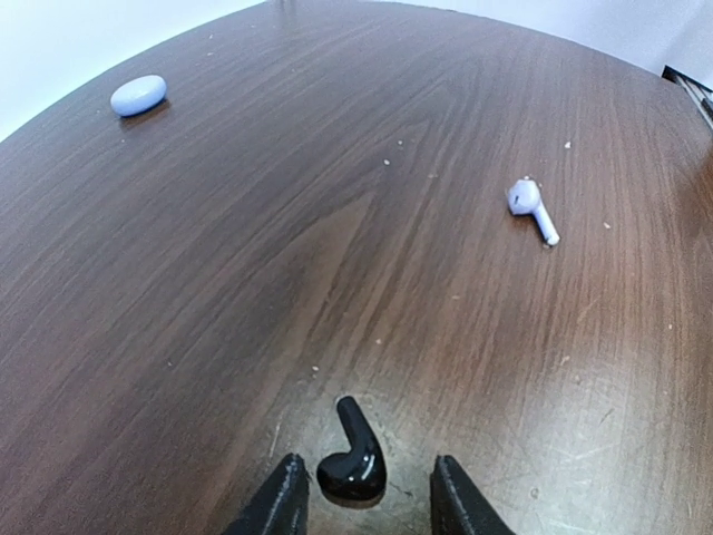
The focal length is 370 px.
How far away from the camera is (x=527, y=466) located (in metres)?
0.096

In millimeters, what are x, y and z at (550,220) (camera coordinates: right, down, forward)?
(88, -28, 164)

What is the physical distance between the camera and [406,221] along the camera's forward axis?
6.33 inches

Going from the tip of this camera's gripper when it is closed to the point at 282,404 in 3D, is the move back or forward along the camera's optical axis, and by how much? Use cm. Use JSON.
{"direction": "forward", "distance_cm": 1.7}

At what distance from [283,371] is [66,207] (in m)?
0.181

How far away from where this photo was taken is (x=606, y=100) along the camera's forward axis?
0.270 m

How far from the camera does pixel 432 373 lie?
0.117 metres

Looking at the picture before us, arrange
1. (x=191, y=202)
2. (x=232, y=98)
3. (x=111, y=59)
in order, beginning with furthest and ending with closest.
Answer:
(x=111, y=59)
(x=232, y=98)
(x=191, y=202)

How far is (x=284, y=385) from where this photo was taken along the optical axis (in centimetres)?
11.4

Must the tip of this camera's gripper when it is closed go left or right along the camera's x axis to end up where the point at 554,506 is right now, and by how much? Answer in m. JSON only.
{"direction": "right", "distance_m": 0.055}

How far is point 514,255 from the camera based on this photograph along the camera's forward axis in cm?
14.9

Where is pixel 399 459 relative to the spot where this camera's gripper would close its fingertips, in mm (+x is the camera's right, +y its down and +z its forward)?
(8, -1, 7)

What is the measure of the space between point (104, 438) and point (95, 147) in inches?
8.83

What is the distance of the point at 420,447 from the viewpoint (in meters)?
0.102

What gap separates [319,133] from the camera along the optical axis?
0.209 m

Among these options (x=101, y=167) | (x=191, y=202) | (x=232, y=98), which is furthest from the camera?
(x=232, y=98)

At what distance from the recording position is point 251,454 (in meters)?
0.100

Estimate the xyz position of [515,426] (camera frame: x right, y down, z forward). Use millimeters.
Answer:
(46, 46, 105)

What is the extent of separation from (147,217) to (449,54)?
0.993 feet

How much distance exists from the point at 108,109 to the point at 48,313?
0.233 metres

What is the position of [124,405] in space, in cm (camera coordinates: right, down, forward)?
(-8.4, 4.4, 10.6)

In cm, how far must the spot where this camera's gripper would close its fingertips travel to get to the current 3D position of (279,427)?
3.1

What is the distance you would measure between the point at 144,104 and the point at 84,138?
59 millimetres

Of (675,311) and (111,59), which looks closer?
(675,311)

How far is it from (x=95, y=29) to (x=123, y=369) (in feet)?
1.616

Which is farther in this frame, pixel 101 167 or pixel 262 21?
pixel 262 21

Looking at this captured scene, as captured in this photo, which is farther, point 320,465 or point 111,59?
point 111,59
